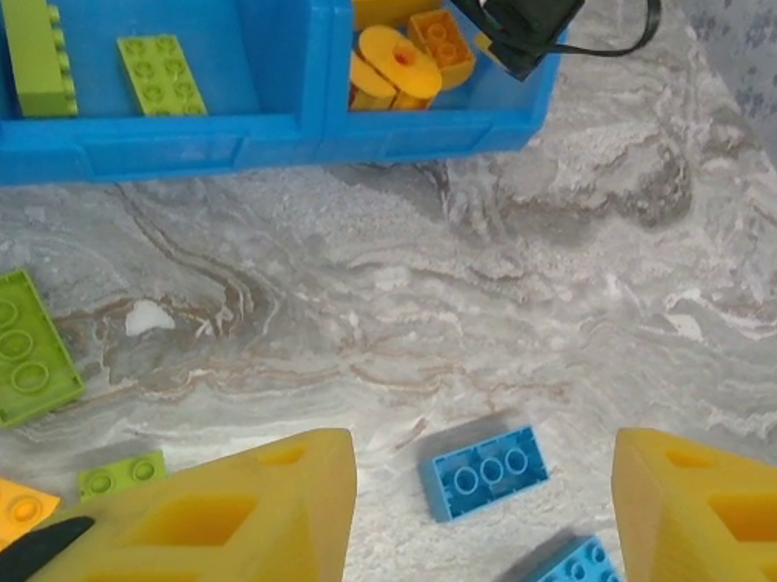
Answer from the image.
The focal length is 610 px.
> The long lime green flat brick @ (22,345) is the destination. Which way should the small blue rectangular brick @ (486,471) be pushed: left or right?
Left
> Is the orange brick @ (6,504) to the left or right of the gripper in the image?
Left
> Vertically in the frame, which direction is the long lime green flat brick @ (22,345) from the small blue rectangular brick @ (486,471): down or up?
Up
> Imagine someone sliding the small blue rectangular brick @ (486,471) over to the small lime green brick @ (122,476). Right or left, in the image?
Left
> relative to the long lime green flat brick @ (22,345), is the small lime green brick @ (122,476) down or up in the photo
Down
